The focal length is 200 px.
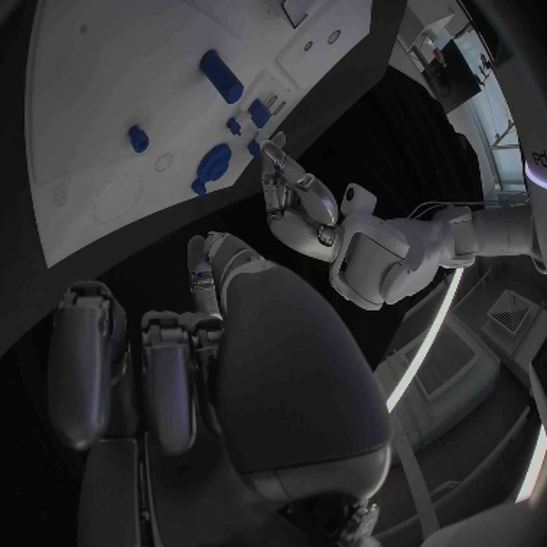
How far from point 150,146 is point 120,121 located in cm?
4.5

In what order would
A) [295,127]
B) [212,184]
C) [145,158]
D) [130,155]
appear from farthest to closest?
1. [295,127]
2. [212,184]
3. [145,158]
4. [130,155]

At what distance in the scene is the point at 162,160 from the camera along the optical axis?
0.183 metres

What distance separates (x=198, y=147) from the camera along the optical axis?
0.727 feet

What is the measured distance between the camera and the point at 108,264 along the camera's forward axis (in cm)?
24.0

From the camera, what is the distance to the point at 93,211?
0.137m

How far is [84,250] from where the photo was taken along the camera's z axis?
165mm

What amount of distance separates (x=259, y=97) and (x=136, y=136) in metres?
0.169

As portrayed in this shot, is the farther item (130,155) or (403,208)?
(403,208)

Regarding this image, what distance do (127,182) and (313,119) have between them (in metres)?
0.476

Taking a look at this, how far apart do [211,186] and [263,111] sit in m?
0.182

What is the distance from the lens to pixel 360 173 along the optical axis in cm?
100.8

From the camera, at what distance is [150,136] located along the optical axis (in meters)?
0.128

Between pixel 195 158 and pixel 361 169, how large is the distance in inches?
41.20

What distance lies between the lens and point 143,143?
0.365 ft

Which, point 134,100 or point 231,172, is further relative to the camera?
point 231,172

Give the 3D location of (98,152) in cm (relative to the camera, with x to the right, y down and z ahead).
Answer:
(-12.0, -7.4, 9.2)

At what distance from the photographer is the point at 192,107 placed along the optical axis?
0.465 feet

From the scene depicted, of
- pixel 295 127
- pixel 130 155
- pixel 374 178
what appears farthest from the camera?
pixel 374 178

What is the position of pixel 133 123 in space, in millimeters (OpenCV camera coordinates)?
(-98, -92, 103)

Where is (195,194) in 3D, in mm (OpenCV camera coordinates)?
(-136, -117, 320)

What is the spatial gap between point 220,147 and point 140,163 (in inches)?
4.99

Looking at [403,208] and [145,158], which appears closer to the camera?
[145,158]
